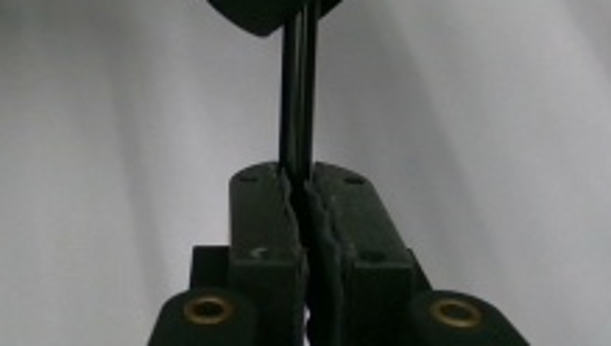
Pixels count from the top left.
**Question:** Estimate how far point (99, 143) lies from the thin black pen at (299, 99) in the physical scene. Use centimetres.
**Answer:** Between the thin black pen at (299, 99) and point (99, 143), the distance is 11.1 centimetres.

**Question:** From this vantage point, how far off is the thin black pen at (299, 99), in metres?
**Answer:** The thin black pen at (299, 99) is at a depth of 0.093 metres.

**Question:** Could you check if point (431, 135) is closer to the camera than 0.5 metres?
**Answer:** Yes.

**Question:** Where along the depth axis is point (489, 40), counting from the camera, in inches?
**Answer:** Measured from the camera, point (489, 40) is 8.6 inches away.

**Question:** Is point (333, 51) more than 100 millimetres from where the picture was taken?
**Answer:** Yes.

